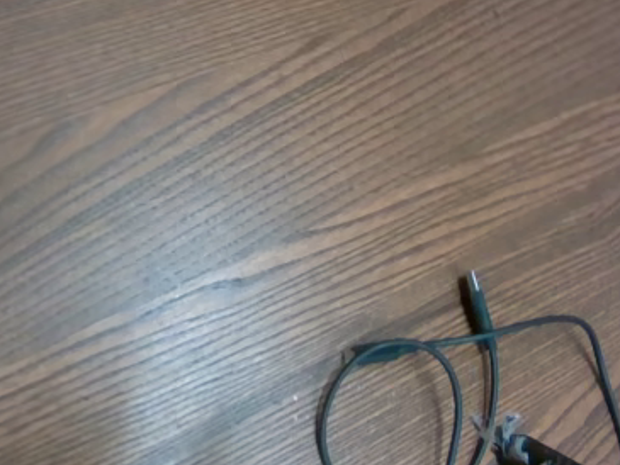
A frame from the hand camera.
What's the depth of pixel (541, 433) in this frame? 13.8 in
What's the depth of pixel (501, 245) in this frame? 15.2 in
What's the depth of pixel (306, 445) in this frame? 11.9 in
What's the depth of pixel (50, 350) in this frame? 10.8 in
What's the depth of pixel (287, 116) in this frame? 14.3 in
What's the depth of pixel (384, 362) in this frame? 13.1 in
